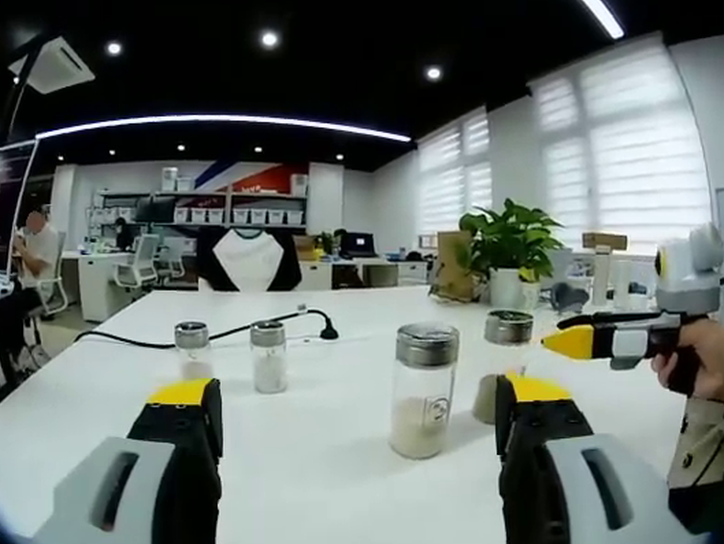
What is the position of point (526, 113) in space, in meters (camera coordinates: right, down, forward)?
(1.656, -1.559, 2.215)

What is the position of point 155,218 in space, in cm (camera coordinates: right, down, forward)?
(-257.8, -62.1, 287.0)

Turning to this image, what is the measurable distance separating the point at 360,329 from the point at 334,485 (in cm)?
46.6

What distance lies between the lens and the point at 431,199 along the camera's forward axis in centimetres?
400.9

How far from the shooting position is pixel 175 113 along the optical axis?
3.03 metres

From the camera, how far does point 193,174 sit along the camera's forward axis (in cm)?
444.9

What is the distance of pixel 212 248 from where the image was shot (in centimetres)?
105.7

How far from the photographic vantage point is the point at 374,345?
0.54m

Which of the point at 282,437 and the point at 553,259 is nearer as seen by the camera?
the point at 282,437

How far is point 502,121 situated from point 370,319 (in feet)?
9.54

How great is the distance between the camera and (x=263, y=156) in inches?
191.90

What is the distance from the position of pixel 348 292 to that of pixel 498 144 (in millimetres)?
2583

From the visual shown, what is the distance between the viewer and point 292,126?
13.924ft

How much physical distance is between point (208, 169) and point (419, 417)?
5564mm

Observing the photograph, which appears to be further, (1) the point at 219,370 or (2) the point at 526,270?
(2) the point at 526,270

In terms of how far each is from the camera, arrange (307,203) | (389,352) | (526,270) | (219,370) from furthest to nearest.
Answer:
(307,203), (526,270), (389,352), (219,370)

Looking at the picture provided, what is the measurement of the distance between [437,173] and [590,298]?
332.7 centimetres

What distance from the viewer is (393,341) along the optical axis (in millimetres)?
561

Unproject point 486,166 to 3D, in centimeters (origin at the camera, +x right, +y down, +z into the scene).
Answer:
(143.8, -119.4, 293.4)

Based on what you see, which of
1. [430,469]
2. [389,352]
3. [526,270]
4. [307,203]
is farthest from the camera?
[307,203]

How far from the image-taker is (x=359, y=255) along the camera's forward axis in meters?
3.49

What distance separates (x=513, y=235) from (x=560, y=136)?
2.04 meters

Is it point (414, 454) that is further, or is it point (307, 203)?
point (307, 203)
